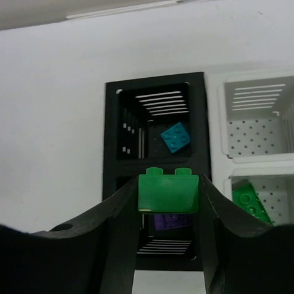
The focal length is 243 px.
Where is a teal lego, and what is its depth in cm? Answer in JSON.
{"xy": [176, 137], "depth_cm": 32.4}
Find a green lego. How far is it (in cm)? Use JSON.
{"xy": [250, 202], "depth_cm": 30.1}
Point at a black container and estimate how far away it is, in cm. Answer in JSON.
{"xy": [202, 122], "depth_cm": 23.4}
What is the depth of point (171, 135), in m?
0.326
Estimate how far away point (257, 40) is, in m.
0.377
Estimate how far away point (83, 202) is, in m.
0.379
